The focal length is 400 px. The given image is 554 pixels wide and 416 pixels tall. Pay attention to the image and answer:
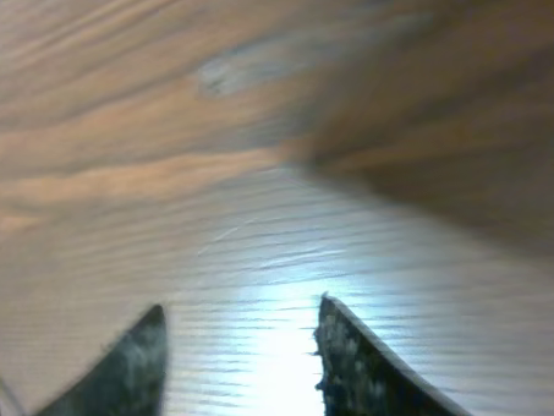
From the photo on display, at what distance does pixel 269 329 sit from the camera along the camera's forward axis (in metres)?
0.16

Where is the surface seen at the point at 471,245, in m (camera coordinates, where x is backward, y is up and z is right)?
(-0.133, -0.012, 0.061)

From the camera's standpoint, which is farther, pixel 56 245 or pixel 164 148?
pixel 56 245

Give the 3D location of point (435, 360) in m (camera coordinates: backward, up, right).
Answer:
(-0.141, -0.051, 0.053)

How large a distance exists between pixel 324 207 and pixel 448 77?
0.186 ft

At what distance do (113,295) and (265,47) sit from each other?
13.1 centimetres

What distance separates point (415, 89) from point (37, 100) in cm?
17.1

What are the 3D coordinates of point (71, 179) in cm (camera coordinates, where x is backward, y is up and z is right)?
(-18.3, 1.4, -10.0)

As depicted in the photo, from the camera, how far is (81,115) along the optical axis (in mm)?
176

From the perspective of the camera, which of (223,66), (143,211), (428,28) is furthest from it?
(143,211)

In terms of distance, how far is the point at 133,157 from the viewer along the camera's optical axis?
6.66 inches

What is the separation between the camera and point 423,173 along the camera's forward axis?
134 millimetres

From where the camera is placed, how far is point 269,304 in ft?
0.52

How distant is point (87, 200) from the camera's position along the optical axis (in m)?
0.18

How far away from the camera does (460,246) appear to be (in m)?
0.13

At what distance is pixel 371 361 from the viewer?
0.07m

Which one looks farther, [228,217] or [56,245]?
[56,245]

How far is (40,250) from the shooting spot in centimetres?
19.6

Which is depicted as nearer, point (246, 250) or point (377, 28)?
point (377, 28)

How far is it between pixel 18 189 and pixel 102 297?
7.5 centimetres

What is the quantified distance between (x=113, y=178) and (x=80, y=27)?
2.75 inches

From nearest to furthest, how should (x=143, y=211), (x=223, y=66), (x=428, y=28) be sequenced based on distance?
(x=428, y=28), (x=223, y=66), (x=143, y=211)

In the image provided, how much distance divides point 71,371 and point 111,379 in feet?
0.55
